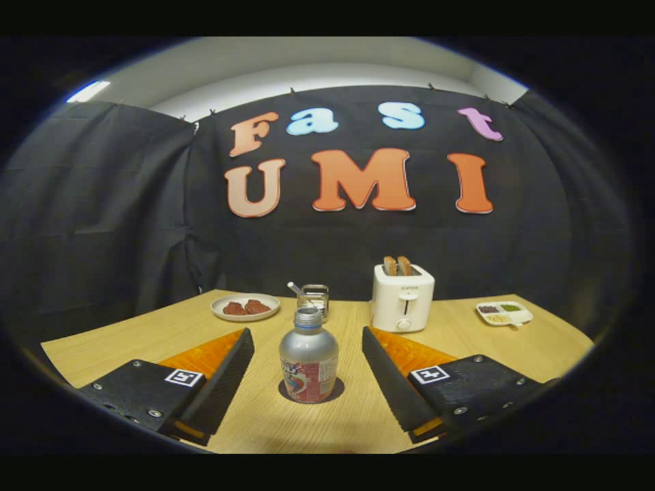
> Which is closer to where the photo was taken from, the silvery bottle at (308,354) or the spot at (138,152)? Reply in plain English.
The silvery bottle at (308,354), by the look of it.
> distance from the white plate at (245,307) to the silvery bottle at (308,354)? A rough figure will do. Reply in plain English.
approx 0.41 m
> From where this photo was taken, how far away is the white toaster at (402,297)? A rough figure will do. Reply in plain English.
About 0.34 m.
